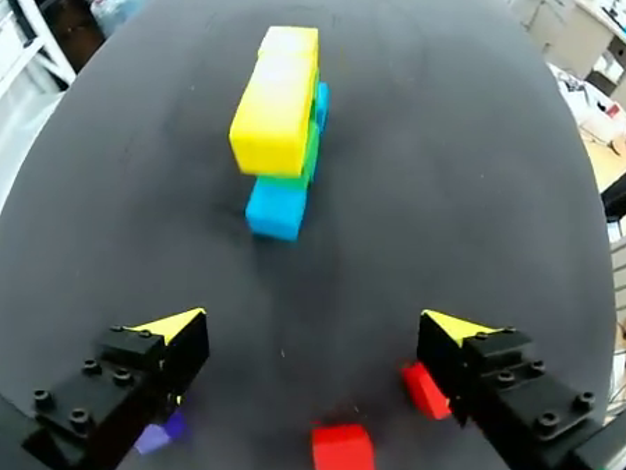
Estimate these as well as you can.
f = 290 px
I'd like the distance from the camera to the purple cube at (161, 433). Answer in centimetres. Tell me briefly.
=> Roughly 12.3 centimetres.
The spot at pixel (123, 95) is how far from the camera? Answer in centimetres. Tell me briefly.
=> 24.5 centimetres, roughly.
Is the spot at pixel (198, 152) nearer to the point the photo was taken from than the spot at pixel (174, 349)?
=> No.
Relative to the camera, is the spot at pixel (319, 380) nearer than the spot at pixel (322, 456)?
=> No.
